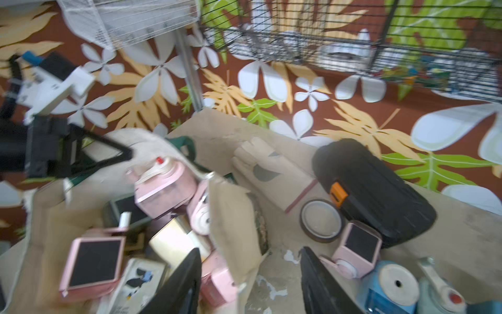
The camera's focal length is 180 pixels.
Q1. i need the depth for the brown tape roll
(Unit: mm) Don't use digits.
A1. Four hundred seven millimetres

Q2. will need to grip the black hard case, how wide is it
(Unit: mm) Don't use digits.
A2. One hundred fifty millimetres

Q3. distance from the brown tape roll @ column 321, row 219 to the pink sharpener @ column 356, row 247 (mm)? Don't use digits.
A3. One hundred thirteen millimetres

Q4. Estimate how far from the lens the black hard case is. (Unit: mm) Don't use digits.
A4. Three hundred seventy-three millimetres

